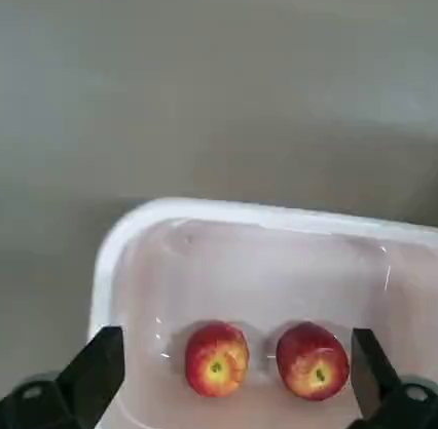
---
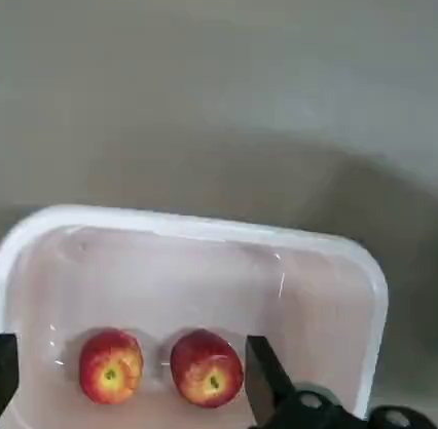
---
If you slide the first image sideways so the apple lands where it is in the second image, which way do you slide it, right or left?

left

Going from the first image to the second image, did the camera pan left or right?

right

